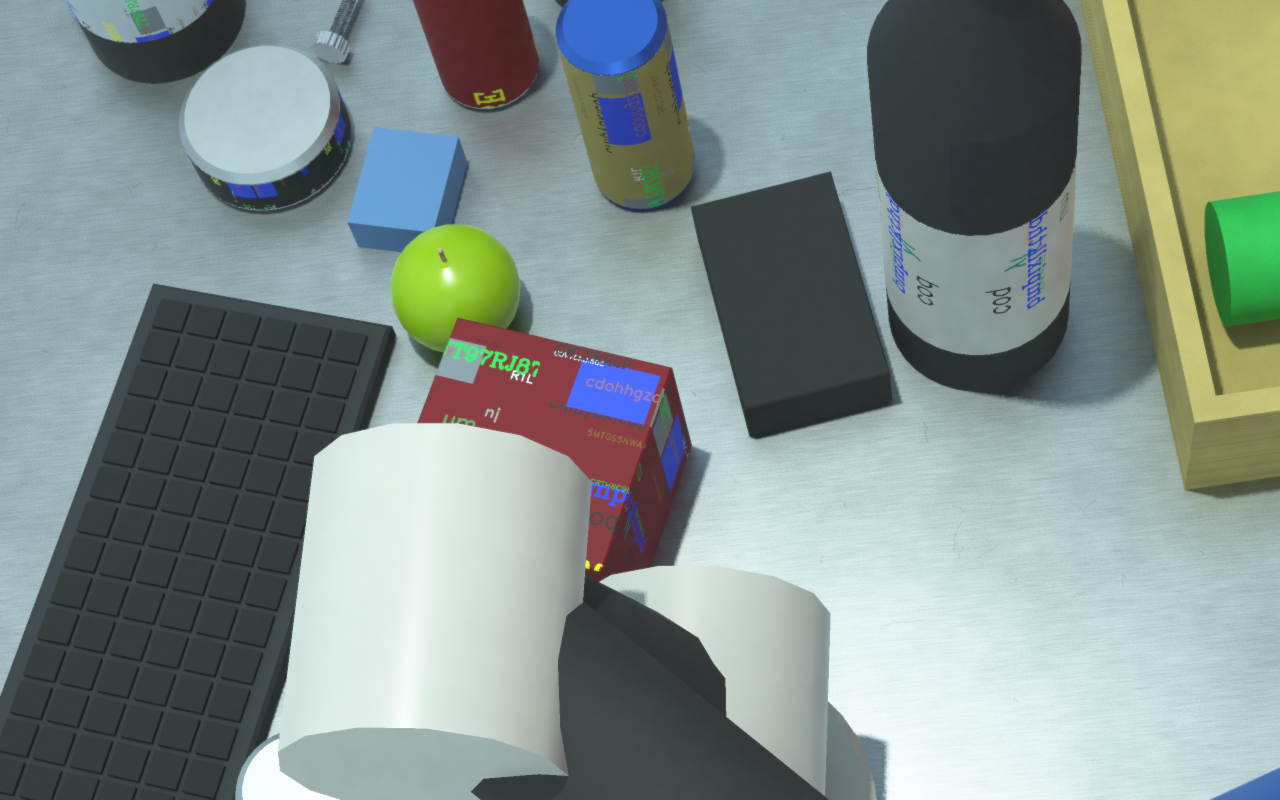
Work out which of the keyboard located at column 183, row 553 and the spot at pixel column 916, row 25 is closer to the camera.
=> spot at pixel column 916, row 25
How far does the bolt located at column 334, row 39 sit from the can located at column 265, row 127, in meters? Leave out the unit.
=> 0.07
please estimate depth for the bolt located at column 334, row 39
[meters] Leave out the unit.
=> 1.38
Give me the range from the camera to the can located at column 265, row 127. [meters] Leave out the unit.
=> 1.34
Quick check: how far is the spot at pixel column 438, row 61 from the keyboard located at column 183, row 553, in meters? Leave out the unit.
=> 0.29
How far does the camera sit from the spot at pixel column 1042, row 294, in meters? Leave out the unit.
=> 1.20
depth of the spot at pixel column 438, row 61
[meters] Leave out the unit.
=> 1.34
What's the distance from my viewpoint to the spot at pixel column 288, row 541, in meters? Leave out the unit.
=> 1.26
